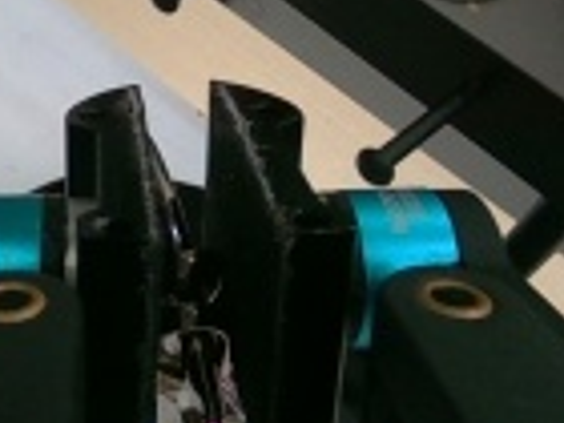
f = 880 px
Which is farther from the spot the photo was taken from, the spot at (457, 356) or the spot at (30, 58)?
the spot at (30, 58)
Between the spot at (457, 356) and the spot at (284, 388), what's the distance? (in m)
around 0.02 m
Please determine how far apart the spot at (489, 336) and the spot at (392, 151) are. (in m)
around 0.14 m
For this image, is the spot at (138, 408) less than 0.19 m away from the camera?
yes
